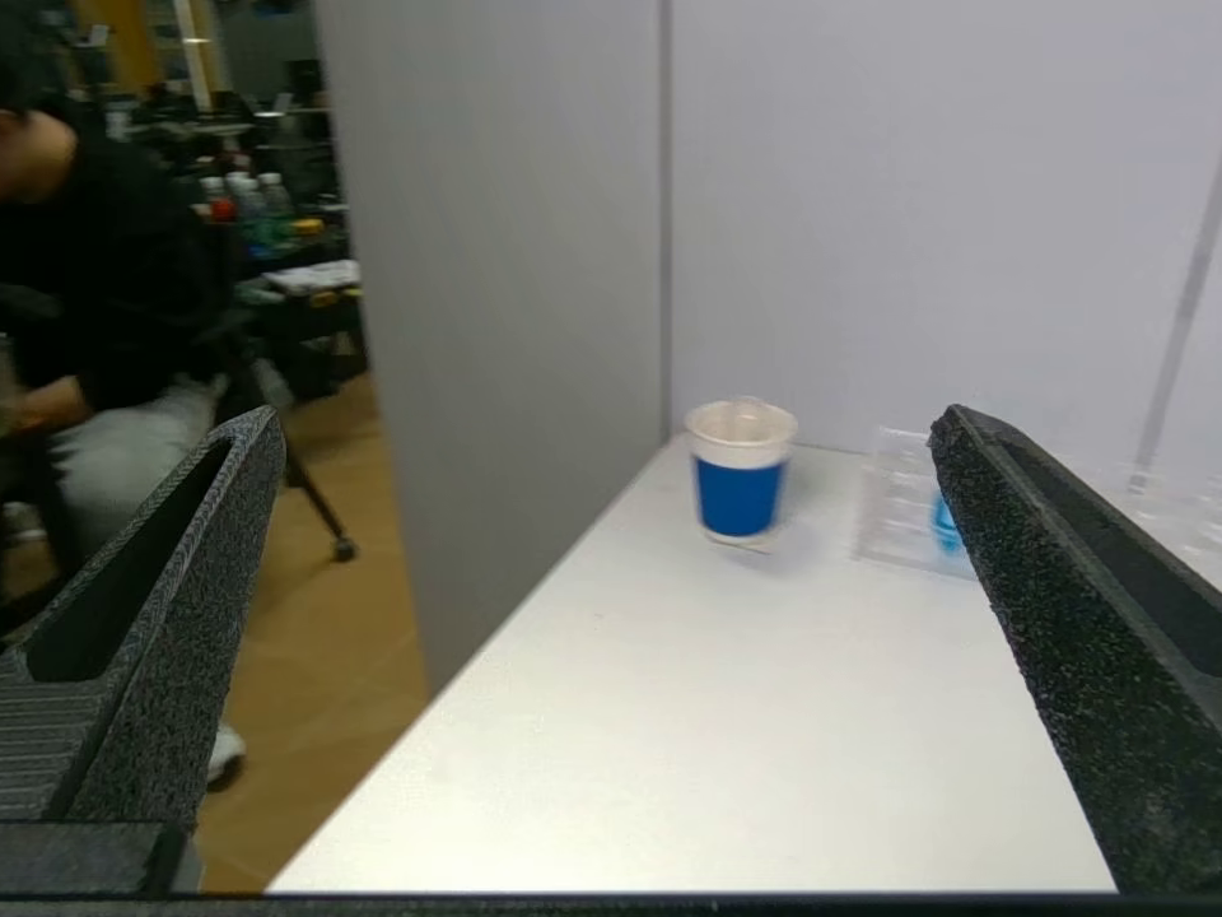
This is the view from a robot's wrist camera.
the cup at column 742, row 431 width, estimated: 67 mm.
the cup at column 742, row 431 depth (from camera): 637 mm.
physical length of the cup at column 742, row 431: 112 mm.
